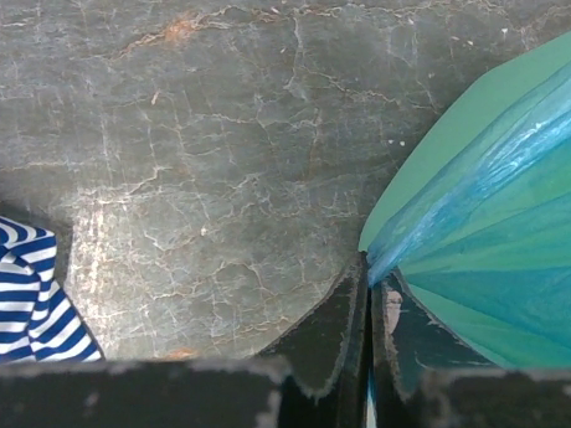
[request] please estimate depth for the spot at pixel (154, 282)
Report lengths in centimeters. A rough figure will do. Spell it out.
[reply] Twenty-nine centimetres.
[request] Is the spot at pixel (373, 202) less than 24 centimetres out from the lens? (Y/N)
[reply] N.
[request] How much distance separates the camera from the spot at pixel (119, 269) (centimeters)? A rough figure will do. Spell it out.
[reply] Twenty-nine centimetres.
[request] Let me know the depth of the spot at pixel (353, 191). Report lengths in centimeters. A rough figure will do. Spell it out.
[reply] Thirty centimetres.
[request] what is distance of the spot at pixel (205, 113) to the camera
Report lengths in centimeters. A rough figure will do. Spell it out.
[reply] Twenty-nine centimetres.
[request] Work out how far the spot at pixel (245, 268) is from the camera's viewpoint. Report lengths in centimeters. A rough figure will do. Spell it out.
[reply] Thirty centimetres.
